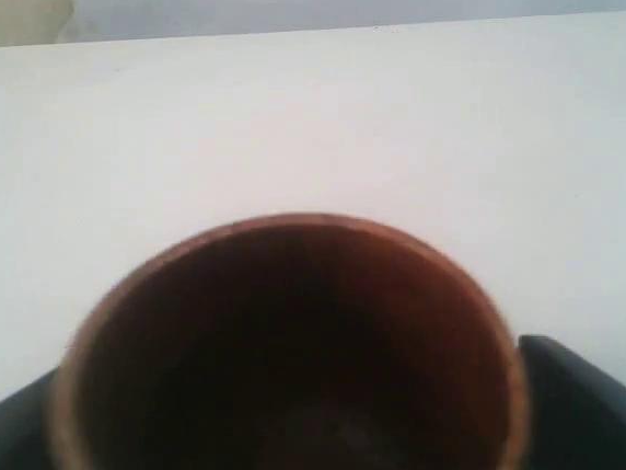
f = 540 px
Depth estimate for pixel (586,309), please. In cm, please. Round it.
21 cm

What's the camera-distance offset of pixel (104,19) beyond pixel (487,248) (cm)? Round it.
15 cm

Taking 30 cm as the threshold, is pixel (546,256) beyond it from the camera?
No

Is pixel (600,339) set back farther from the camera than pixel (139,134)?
No

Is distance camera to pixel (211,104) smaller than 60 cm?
Yes

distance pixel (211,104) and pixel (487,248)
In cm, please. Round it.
19 cm

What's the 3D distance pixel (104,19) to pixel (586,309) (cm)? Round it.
36 cm

